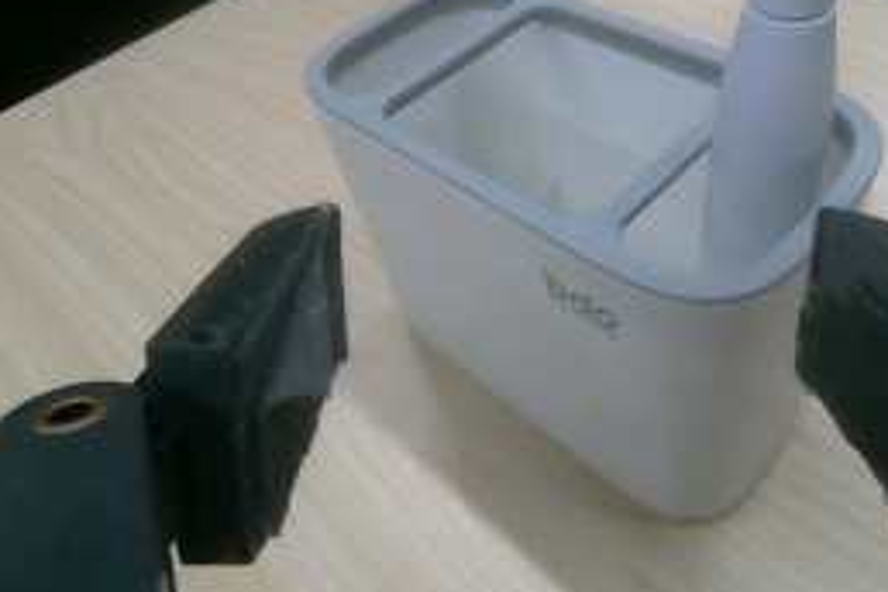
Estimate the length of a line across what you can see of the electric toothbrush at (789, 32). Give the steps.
Real size ~ 1.7 cm
Opposite edges: (738, 24), (833, 40)
Size in pixels = sqrt((833 - 738)**2 + (40 - 24)**2) = 96 px
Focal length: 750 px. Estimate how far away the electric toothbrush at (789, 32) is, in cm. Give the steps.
Distance from the camera = focal length * real size / size in pixels = 750 * 1.7 / 96 = 13.3 cm
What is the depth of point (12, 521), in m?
0.052
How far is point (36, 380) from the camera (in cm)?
29.1
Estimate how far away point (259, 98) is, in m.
0.411
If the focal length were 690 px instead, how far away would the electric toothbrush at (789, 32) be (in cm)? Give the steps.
Distance from the camera = focal length * real size / size in pixels = 690 * 1.7 / 96 = 12.2 cm
